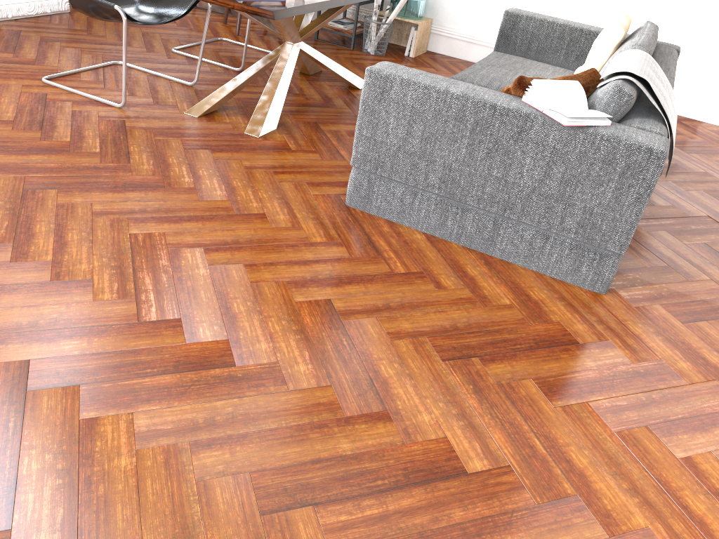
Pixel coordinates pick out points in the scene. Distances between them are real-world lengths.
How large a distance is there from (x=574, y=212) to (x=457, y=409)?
1.06m

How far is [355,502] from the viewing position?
1570 mm

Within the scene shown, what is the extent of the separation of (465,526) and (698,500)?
0.71m

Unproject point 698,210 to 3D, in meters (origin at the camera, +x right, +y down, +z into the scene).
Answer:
(1.94, -0.41, 3.55)

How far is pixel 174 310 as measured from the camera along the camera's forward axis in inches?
82.8

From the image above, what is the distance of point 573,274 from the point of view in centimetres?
262

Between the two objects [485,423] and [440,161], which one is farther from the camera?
[440,161]

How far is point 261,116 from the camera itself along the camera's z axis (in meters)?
3.59

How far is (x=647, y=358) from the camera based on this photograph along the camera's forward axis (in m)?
2.27

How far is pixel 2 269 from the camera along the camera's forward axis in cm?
215

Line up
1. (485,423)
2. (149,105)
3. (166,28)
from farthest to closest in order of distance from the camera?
1. (166,28)
2. (149,105)
3. (485,423)

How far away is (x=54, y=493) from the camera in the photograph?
4.81ft

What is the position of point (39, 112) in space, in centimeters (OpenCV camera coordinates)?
(-171, -91, 334)

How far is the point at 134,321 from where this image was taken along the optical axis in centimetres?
202

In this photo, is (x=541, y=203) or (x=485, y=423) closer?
(x=485, y=423)

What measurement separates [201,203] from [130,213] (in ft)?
1.01

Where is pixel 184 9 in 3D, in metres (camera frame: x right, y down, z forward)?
(-1.05, -1.64, 3.73)

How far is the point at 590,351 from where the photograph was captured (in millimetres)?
2255

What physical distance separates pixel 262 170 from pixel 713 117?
4.12 meters

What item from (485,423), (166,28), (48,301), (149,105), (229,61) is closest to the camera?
(485,423)

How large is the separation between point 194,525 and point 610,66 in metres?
2.53

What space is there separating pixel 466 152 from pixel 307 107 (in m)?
1.76

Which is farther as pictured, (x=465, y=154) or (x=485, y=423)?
(x=465, y=154)
